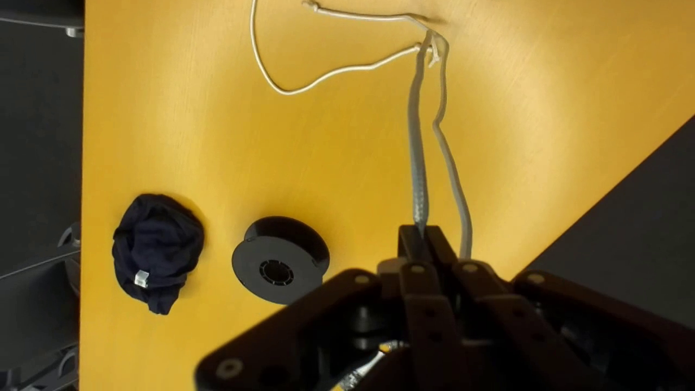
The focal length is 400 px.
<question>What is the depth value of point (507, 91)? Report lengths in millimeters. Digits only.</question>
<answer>610</answer>
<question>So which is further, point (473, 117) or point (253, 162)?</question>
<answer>point (253, 162)</answer>
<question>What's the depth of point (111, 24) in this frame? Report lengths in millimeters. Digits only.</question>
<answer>678</answer>
